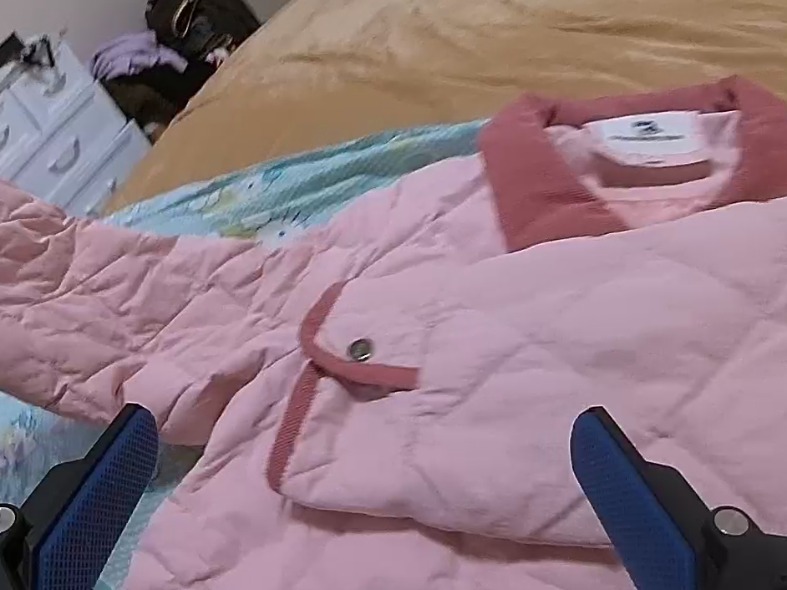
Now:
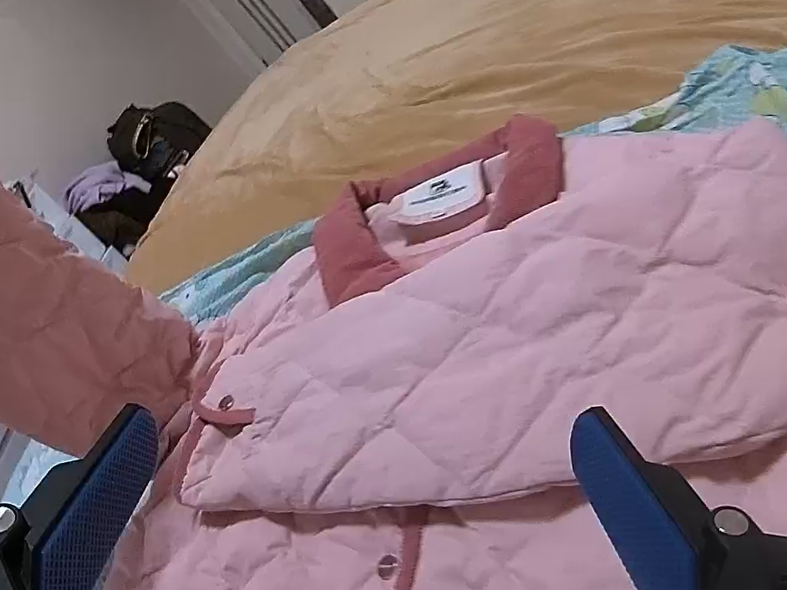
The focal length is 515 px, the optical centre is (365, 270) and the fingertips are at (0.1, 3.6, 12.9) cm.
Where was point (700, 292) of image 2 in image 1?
out of view
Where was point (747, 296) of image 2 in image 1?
out of view
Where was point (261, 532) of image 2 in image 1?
[415, 554]
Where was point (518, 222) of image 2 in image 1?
[784, 202]
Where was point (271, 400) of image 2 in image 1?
[451, 363]
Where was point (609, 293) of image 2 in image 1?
out of view
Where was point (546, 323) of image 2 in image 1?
out of view
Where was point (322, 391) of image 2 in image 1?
[553, 367]
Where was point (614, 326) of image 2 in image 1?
out of view
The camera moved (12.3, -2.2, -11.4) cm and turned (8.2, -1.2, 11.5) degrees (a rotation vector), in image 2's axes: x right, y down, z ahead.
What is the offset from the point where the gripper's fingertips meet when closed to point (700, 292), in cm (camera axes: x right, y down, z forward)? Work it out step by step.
In image 1: out of view, so can't triangulate
Depth by eye ≈ 21.1 cm
Right of the camera ≈ 16.3 cm
Down from the camera ≈ 1.1 cm
From the fingertips = (right, down, depth) - fingertips = (16.3, 1.1, 21.1) - (0.1, 3.6, 12.9) = (16.2, -2.5, 8.2) cm
Between the fingers? no
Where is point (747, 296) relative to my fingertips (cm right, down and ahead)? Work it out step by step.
In image 1: out of view, so can't triangulate
Depth by eye ≈ 19.3 cm
Right of the camera ≈ 18.0 cm
Down from the camera ≈ 1.2 cm
From the fingertips = (right, down, depth) - fingertips = (18.0, 1.2, 19.3) - (0.1, 3.6, 12.9) = (17.9, -2.4, 6.4) cm
Between the fingers? no
